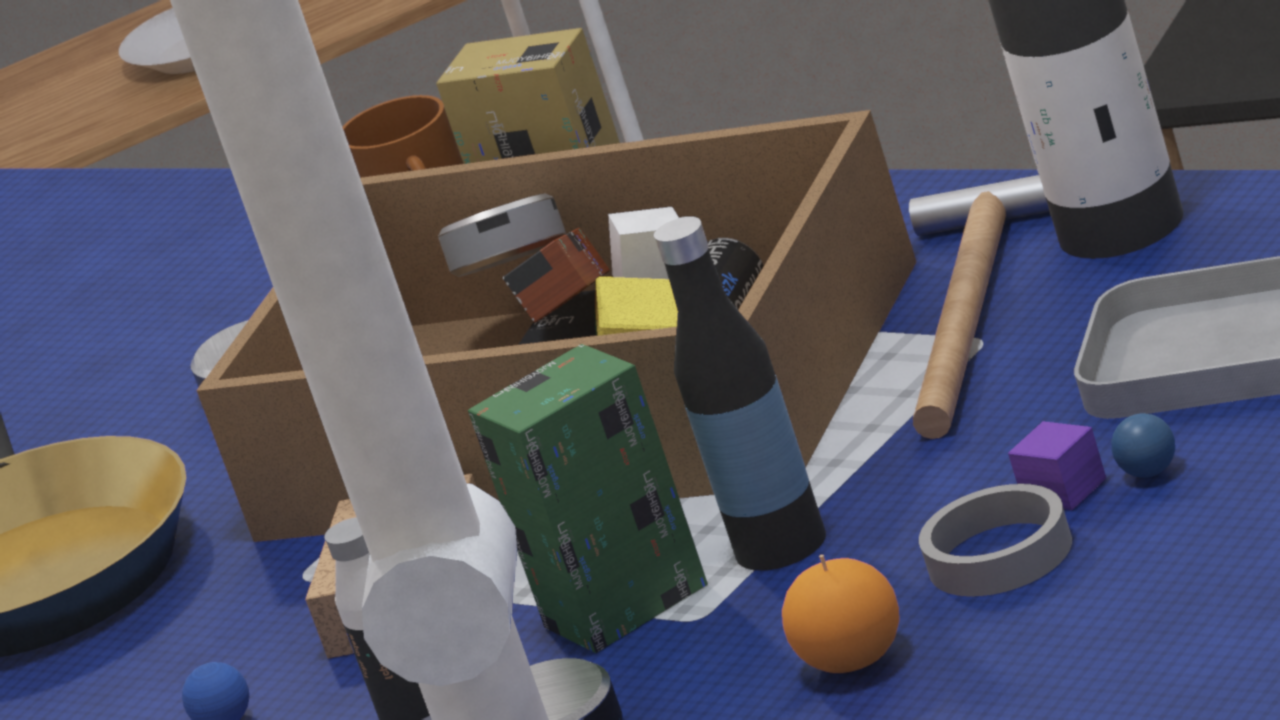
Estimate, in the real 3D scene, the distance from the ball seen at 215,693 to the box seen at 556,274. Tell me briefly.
Close to 0.37 metres.
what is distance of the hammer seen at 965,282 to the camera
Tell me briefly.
The camera is 3.48 metres from the hammer seen at 965,282.
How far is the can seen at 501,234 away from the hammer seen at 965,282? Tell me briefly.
Roughly 0.33 metres in a straight line.
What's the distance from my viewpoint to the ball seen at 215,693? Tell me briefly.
The ball seen at 215,693 sits about 3.26 metres away.
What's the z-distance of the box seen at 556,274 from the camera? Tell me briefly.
I'd estimate 3.41 metres.
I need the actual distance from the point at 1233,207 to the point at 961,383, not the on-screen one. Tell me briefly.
Approximately 0.26 metres.
